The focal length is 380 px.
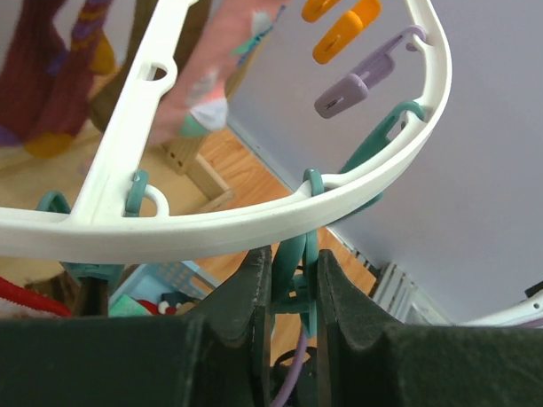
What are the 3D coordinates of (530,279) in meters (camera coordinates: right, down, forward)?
(0.529, 0.156, 0.740)

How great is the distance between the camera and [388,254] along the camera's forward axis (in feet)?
2.95

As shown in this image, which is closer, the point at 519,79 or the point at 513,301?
the point at 519,79

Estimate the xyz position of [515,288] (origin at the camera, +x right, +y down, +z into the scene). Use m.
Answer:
(0.515, 0.179, 0.765)

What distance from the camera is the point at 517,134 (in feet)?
2.03

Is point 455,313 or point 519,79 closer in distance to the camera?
point 519,79

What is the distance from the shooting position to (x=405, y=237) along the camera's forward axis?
849mm

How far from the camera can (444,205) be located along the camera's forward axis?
0.76 m

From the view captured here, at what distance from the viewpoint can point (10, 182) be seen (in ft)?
1.87

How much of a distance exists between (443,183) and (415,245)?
17.4 centimetres

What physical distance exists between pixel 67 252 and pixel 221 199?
0.61 m

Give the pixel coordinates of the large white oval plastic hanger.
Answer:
(208, 230)

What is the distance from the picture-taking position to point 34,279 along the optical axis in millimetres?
523

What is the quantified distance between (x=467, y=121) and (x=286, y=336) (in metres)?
0.49

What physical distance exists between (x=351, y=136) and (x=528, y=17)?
0.36 meters

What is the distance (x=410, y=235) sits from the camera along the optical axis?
32.95 inches

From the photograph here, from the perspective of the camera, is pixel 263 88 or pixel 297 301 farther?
pixel 263 88

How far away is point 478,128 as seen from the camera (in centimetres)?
64.6

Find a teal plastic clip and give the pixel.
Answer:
(291, 241)
